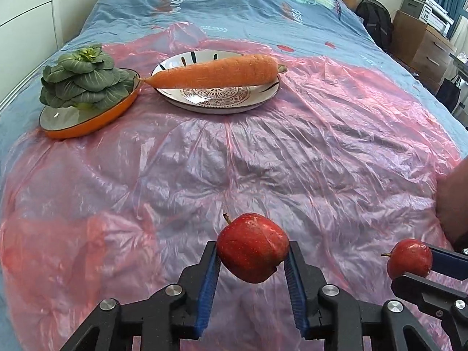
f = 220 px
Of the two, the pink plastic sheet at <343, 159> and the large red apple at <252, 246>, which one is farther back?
the pink plastic sheet
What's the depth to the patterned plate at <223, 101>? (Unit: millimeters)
276 mm
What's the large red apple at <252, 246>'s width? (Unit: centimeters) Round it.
3 cm
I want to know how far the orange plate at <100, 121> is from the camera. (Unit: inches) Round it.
9 in
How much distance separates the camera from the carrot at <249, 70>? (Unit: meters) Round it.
0.28 m
